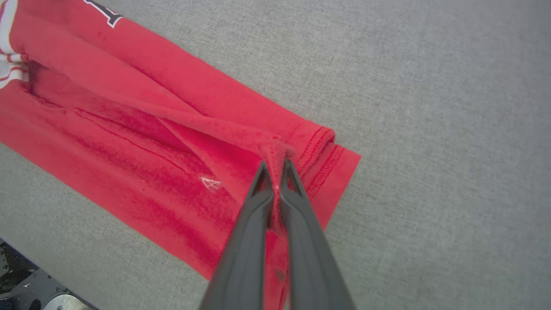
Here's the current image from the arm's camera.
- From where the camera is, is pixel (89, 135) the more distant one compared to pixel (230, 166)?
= Yep.
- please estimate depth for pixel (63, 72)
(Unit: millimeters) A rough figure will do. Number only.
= 174
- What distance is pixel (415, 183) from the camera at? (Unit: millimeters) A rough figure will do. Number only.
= 149
